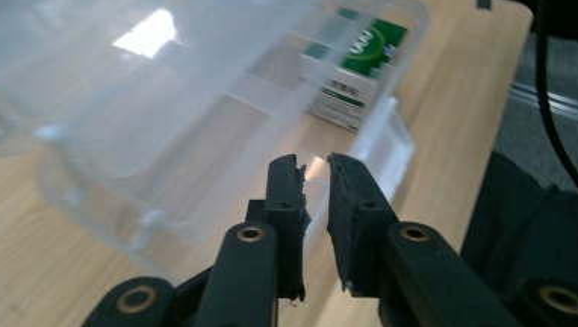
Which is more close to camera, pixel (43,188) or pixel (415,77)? pixel (43,188)
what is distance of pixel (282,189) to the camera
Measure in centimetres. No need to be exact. 9cm
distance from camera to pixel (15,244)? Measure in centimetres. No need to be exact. 30cm
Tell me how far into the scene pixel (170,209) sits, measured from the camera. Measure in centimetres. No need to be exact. 31cm
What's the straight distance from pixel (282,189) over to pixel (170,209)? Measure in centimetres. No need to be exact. 25cm
